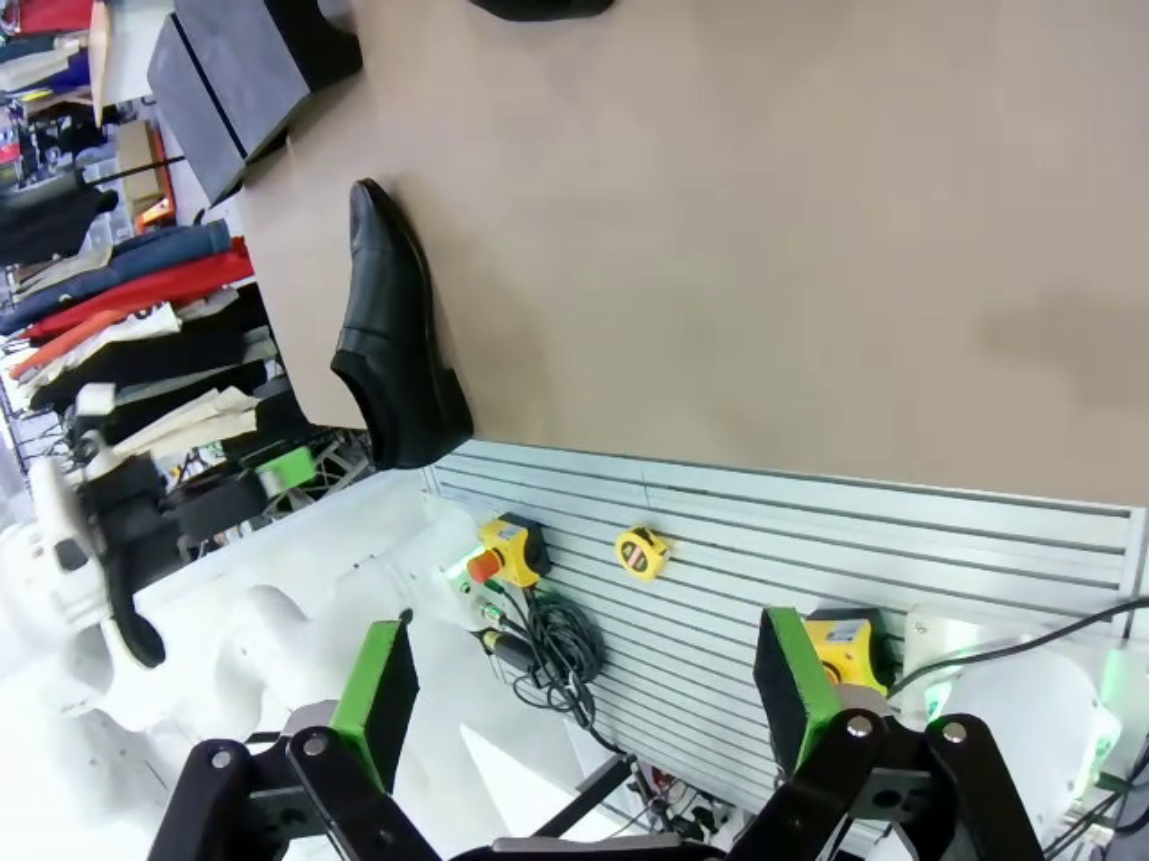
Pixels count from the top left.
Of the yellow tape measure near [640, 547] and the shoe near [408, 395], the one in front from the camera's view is the shoe.
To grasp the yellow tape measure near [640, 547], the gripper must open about 5.8 cm.
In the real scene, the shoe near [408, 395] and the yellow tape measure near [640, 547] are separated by 30.4 cm, point to point.
